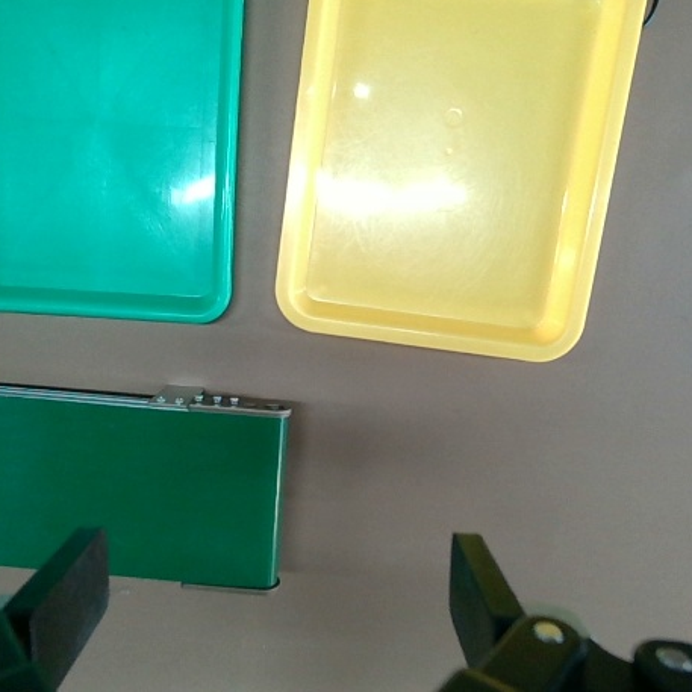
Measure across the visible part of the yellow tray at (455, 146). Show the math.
True span ≈ 26.4 cm
Edge pixels: (294, 128), (613, 167)
Apparent span = √((613 - 294)² + (167 - 128)²) = 321 px
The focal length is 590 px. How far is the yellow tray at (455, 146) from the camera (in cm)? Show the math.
Distance from the camera = focal length · true span / apparent span = 590 · 26.4 / 321 = 48.5 cm
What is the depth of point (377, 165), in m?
0.508
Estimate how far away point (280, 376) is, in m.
0.538
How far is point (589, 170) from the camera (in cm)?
48.9
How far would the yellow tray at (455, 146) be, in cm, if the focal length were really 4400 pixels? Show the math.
Distance from the camera = focal length · true span / apparent span = 4400 · 26.4 / 321 = 361.9 cm
